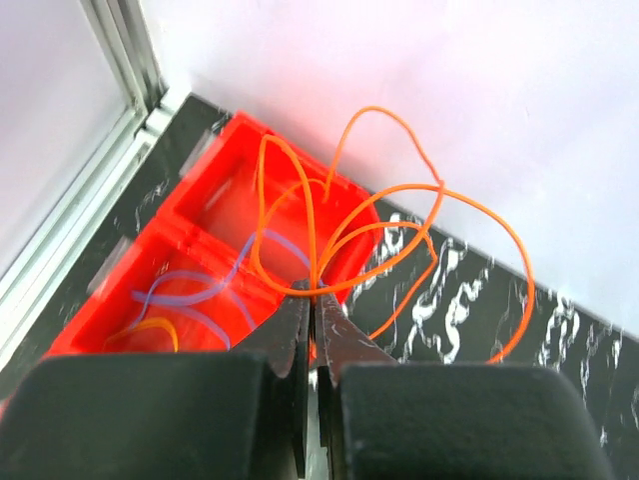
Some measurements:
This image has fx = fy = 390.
Q: Tell me how far into the scene the red bin located at [215, 214] sits, measured from the camera.
A: Approx. 39.8cm
Q: Tell me how far into the scene the point at [537, 228] sits, measured from the camera.
A: Approx. 36.6cm
Q: Tell me how far into the scene the point at [395, 44] sits, measured from the camera.
A: Approx. 24.8cm
